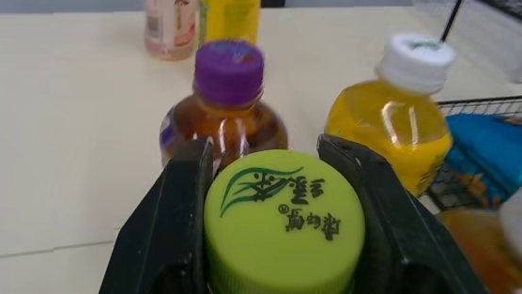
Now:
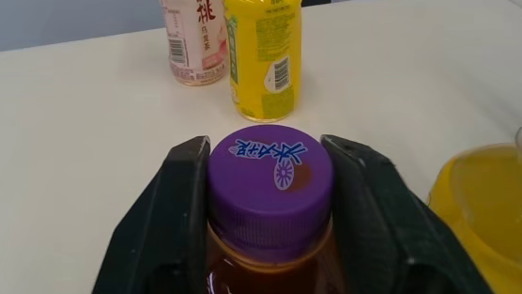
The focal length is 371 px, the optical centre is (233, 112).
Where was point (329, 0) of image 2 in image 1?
[282, 5]
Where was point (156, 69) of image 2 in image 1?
[130, 44]
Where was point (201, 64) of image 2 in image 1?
[173, 41]
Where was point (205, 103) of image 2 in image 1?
[173, 74]
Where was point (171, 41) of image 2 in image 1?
[149, 18]
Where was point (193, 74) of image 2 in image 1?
[165, 49]
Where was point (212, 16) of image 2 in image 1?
[186, 2]
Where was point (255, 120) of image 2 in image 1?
hidden
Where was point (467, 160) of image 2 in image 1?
[354, 84]
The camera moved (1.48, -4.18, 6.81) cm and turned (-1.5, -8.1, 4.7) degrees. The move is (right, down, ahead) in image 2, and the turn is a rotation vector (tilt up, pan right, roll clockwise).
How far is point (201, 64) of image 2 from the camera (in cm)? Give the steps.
Match in image 1: (173, 41)
Lens distortion: small
Without the rotation = (173, 41) rotated by (1.5, 8.1, -4.7) degrees = (220, 35)
Parallax in y = 35 - 64 = -29 px
Pixels from centre = 35 - 112 = -77 px
Depth = (focal length × move down - pixels from centre × move ahead) / parallax = (371 × (-4.18) - (-77) × 6.81) / (-29) = (-1550.78 - (-524.37)) / (-29) = -1026.41 / (-29) = 35.4 cm
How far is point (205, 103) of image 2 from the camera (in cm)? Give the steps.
Match in image 1: (173, 74)
Lens distortion: small
Without the rotation = (173, 74) rotated by (1.5, 8.1, -4.7) degrees = (223, 68)
Parallax in y = 68 - 103 = -35 px
Pixels from centre = 68 - 112 = -44 px
Depth = (focal length × move down - pixels from centre × move ahead) / parallax = (371 × (-4.18) - (-44) × 6.81) / (-35) = (-1550.78 - (-299.64)) / (-35) = -1251.14 / (-35) = 35.7 cm
